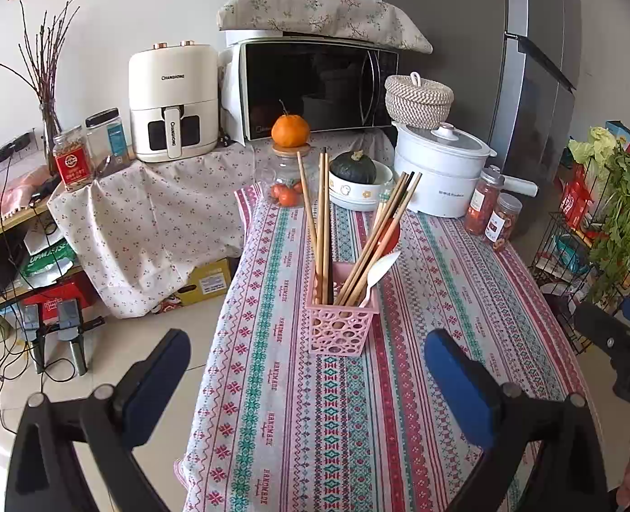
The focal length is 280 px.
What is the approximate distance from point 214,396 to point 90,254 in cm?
57.0

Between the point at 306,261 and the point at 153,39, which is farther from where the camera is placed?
the point at 153,39

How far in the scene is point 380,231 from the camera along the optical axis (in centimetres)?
30.8

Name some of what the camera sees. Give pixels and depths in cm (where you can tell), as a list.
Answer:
- microwave (313,88): 59.9 cm
- orange (290,131): 51.9 cm
- pink perforated utensil holder (341,328): 30.5 cm
- white spoon (382,272)
- patterned tablecloth (318,422): 27.2 cm

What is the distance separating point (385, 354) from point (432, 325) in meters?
0.092

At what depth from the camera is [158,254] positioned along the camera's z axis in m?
0.647

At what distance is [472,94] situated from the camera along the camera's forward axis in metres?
0.628

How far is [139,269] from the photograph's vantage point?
24.10 inches

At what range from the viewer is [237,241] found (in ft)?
2.590

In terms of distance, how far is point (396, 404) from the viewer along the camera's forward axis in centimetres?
28.8

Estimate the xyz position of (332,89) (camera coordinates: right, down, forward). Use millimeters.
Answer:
(48, -426, 624)

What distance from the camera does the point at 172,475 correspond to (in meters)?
0.417

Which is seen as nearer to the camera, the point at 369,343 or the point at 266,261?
the point at 369,343

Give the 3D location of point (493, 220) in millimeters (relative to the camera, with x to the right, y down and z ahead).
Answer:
(372, -73, 494)

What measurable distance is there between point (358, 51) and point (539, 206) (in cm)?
116.0

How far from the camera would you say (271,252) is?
0.486m

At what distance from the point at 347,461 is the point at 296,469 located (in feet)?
0.177

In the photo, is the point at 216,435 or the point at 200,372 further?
the point at 200,372
